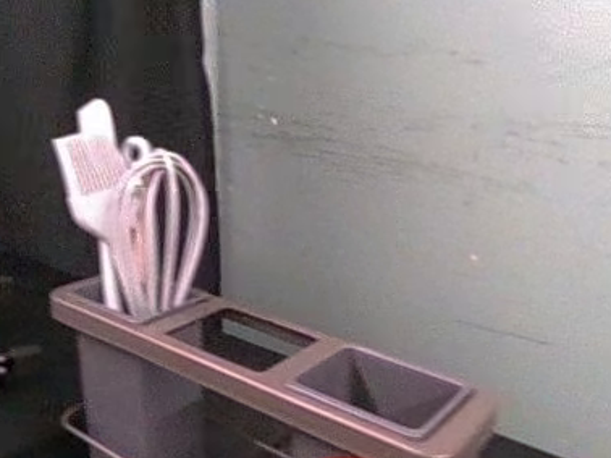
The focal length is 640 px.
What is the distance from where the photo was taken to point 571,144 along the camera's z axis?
71.1cm

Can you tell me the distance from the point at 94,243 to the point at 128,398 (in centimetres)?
63.0

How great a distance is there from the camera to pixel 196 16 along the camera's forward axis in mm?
916

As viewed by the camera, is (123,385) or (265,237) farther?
(265,237)

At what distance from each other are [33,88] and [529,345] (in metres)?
0.71

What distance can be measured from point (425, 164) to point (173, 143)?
0.38 m

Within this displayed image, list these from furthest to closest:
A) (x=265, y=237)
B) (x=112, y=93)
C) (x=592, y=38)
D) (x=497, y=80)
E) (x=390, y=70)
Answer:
(x=265, y=237) → (x=112, y=93) → (x=390, y=70) → (x=497, y=80) → (x=592, y=38)

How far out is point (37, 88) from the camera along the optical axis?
32.56 inches

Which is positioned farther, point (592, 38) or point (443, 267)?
point (443, 267)

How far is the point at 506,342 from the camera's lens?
2.648 ft

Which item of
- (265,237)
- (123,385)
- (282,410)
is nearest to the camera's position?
(282,410)

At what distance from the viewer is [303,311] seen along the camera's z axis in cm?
98.8

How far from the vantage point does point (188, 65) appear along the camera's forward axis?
36.41 inches

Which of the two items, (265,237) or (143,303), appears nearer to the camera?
(143,303)

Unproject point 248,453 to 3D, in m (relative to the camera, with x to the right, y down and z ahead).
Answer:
(-0.043, 0.170, 0.470)

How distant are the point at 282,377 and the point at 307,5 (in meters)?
0.69

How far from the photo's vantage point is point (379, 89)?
0.83 m

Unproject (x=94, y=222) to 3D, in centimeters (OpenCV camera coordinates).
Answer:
(-10.8, -0.3, 32.5)

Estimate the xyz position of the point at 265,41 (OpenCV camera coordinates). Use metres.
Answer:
(-0.056, -0.262, 0.912)

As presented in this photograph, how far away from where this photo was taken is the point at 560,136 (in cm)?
71.6

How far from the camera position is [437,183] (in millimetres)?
812

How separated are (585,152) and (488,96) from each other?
0.415 feet

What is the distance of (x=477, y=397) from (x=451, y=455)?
1.74 inches
